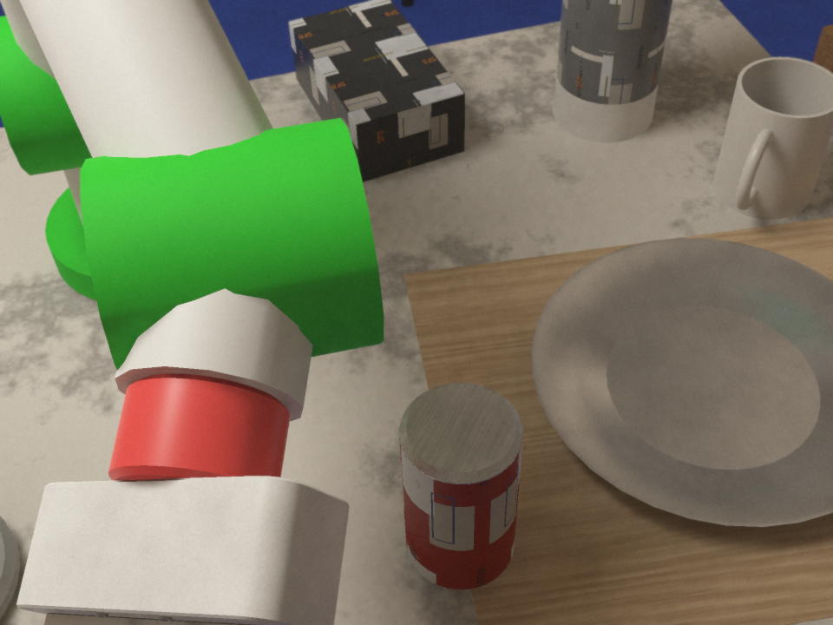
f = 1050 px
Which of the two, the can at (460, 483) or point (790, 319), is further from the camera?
point (790, 319)

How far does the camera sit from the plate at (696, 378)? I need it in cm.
approximately 72.4cm

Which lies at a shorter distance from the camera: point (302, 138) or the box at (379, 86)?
point (302, 138)

